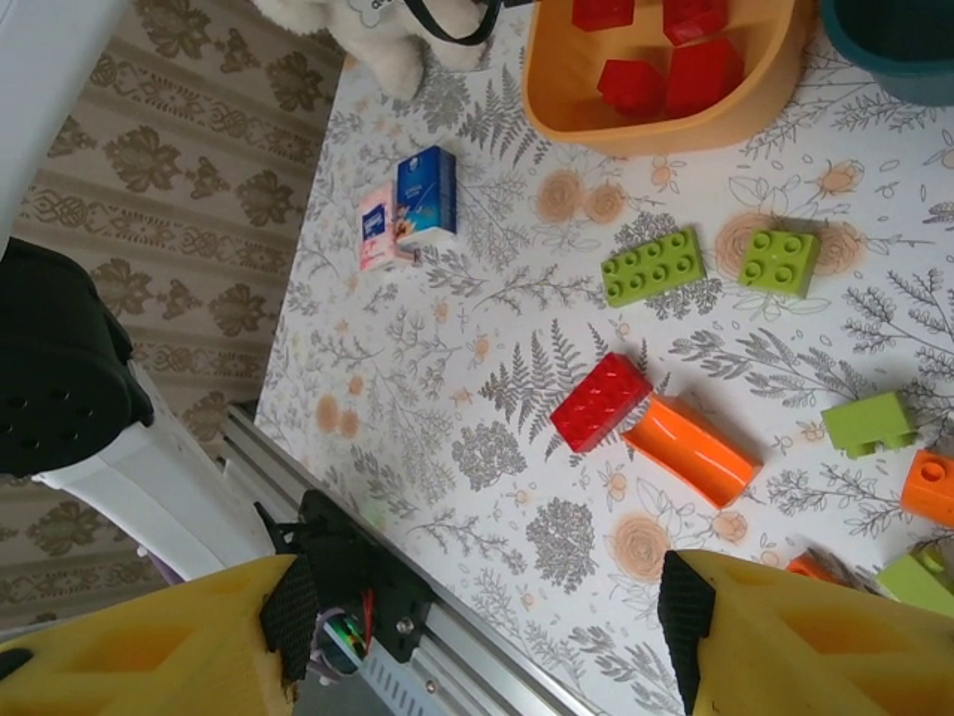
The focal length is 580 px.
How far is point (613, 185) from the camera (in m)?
0.40
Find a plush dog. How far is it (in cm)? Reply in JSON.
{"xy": [379, 30], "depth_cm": 49.4}
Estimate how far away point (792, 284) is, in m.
0.30
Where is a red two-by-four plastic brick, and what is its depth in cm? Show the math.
Location: (614, 387)
Edge pixels: (563, 437), (634, 368)
Apparent size = sqrt((634 - 563)^2 + (437 - 368)^2) = 99 px
Actual size: about 6.5 cm
Depth = focal length * actual size / apparent size = 580 * 6.5 / 99 = 38.1 cm
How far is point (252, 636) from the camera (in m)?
0.07
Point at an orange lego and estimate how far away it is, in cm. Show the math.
Location: (674, 436)
Edge pixels: (645, 415), (744, 487)
Apparent size = sqrt((744 - 645)^2 + (487 - 415)^2) = 122 px
Actual size: about 6.5 cm
Depth = focal length * actual size / apparent size = 580 * 6.5 / 122 = 30.9 cm
